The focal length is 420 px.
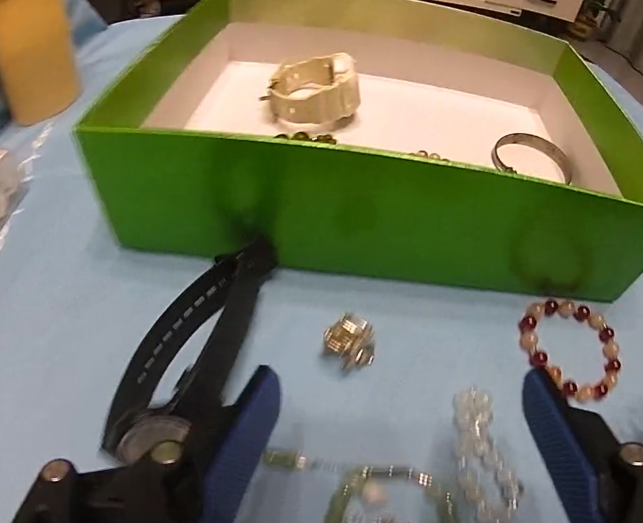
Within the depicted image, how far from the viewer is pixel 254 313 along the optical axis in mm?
180

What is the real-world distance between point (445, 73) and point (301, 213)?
0.714ft

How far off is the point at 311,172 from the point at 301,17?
205mm

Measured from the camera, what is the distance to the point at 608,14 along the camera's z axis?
1.79m

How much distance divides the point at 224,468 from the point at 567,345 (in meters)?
0.17

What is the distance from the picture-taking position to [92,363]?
6.24 inches

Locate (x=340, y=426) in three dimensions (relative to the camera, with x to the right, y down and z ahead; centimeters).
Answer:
(0.6, 6.3, 15.1)

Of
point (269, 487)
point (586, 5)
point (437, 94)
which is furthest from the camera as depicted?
point (586, 5)

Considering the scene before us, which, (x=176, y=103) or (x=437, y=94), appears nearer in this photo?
(x=176, y=103)

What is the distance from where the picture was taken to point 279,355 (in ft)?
0.55

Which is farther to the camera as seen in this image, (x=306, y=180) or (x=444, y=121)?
(x=444, y=121)

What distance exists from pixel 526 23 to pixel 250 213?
7.678 ft

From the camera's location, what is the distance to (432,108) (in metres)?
0.29

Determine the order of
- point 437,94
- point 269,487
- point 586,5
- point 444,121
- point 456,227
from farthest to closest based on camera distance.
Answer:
point 586,5 → point 437,94 → point 444,121 → point 456,227 → point 269,487

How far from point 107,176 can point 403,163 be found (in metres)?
0.12

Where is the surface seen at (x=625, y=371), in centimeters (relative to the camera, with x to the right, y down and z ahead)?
(15.3, 5.8, 16.6)

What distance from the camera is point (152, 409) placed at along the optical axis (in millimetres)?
122

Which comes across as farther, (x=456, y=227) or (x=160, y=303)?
(x=160, y=303)

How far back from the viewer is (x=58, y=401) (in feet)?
0.48

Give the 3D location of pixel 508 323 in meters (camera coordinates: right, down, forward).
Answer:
(0.089, 0.030, 0.183)

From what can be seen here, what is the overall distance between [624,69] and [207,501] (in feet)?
8.72

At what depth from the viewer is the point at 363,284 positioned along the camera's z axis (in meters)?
0.19

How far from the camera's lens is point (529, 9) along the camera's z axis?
160.6 cm
